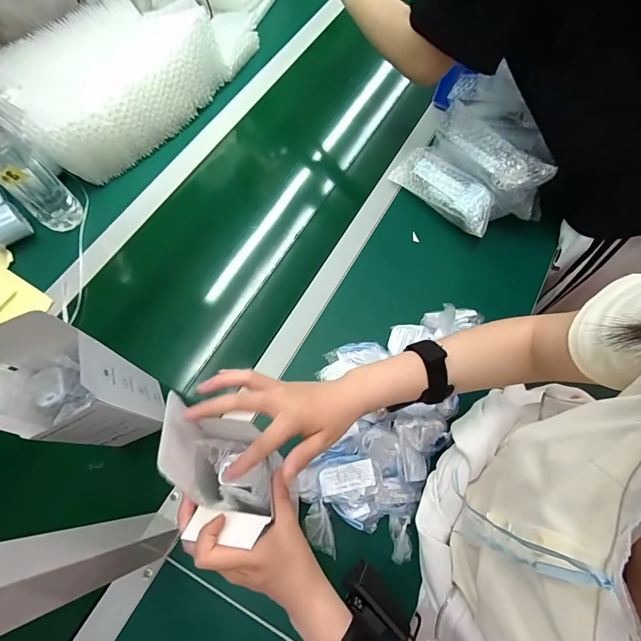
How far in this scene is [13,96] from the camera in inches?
23.63

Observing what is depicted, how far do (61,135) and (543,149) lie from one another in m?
0.76

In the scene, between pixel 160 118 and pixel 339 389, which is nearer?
pixel 339 389

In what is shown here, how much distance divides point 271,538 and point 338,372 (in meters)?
0.27

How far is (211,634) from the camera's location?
18.46 inches

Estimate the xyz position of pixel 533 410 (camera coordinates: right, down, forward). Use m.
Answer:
(0.243, 0.102, 0.405)

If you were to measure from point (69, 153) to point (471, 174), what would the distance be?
64.0cm

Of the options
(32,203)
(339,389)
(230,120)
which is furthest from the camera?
(230,120)

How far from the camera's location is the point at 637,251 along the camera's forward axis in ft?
1.75

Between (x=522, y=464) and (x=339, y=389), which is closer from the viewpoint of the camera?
(x=522, y=464)

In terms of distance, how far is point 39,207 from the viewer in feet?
1.94

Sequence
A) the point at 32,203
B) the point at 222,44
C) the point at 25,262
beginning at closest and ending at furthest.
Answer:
the point at 32,203, the point at 25,262, the point at 222,44

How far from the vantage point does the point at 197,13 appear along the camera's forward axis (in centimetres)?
67.1

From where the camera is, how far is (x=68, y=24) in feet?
2.16

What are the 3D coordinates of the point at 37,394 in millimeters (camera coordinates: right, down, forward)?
(-276, 74, 378)

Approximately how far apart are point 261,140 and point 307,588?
42.55 inches

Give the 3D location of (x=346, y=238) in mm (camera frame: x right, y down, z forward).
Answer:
(52, -152, 706)

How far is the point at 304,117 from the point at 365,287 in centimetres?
57.4

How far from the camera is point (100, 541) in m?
0.32

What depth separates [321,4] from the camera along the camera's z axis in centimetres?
76.5

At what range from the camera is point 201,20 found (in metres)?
0.68

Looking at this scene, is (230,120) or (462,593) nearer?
(462,593)

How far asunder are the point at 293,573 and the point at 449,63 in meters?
0.62
